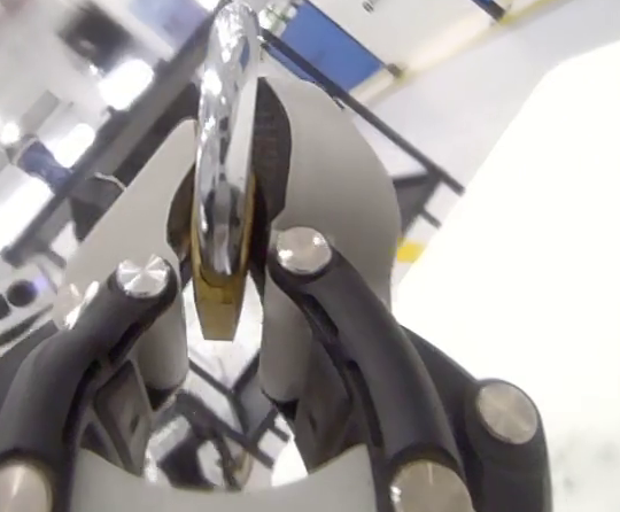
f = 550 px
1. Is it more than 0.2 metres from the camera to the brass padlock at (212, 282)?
no
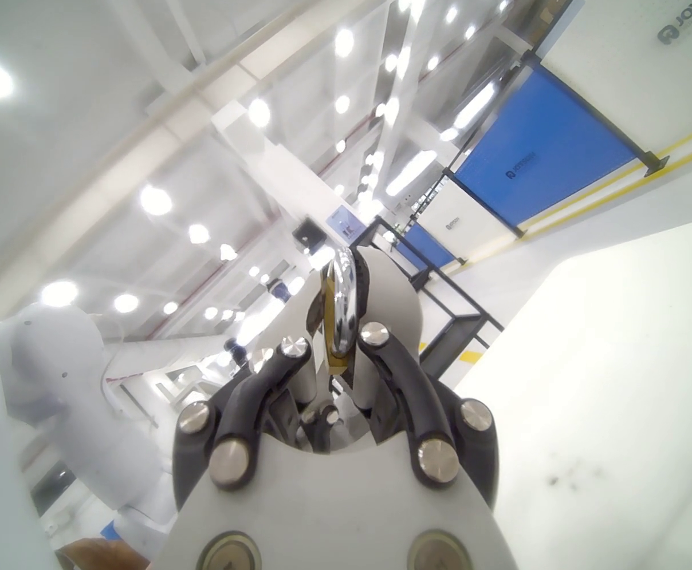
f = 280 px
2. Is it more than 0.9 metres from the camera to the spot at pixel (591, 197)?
yes
